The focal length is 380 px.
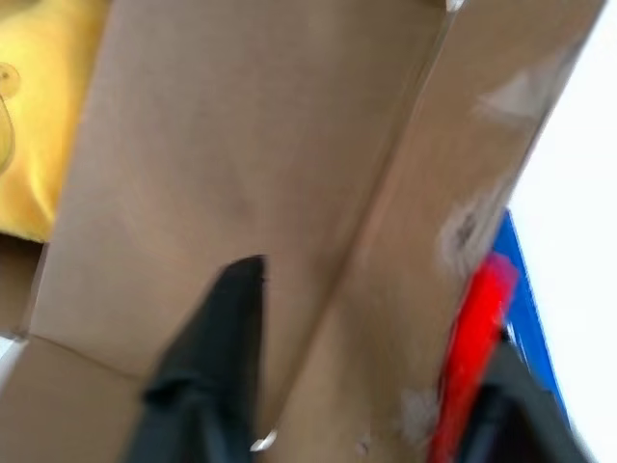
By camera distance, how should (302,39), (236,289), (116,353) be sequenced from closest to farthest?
(236,289), (302,39), (116,353)

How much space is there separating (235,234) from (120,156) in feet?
0.13

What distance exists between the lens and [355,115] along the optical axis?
0.339ft

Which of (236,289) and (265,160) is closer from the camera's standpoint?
(236,289)

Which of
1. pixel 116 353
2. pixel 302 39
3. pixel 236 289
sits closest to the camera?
pixel 236 289

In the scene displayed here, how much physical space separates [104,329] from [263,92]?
9.5cm

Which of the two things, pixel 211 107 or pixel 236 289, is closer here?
pixel 236 289

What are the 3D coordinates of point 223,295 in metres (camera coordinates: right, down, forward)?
(-0.015, 0.012, 0.073)

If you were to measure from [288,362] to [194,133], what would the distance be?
69mm

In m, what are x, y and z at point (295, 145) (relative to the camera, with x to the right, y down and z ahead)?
(-0.002, -0.024, 0.106)

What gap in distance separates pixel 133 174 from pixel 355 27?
0.07 m

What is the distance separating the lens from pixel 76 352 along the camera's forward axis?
0.13m

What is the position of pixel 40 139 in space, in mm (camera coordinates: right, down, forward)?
(-90, -32, 130)

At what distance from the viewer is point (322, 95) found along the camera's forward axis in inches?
4.03

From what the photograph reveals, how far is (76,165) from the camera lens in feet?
0.37

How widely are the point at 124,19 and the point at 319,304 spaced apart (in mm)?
92

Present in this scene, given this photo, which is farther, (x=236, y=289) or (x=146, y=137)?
(x=146, y=137)

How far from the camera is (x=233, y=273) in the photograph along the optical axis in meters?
0.09

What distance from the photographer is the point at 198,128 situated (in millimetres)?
106

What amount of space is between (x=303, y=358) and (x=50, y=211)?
10.6 cm

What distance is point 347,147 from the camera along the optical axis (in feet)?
0.34

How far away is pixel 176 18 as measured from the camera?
97 mm

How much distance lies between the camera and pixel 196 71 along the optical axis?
0.10 metres
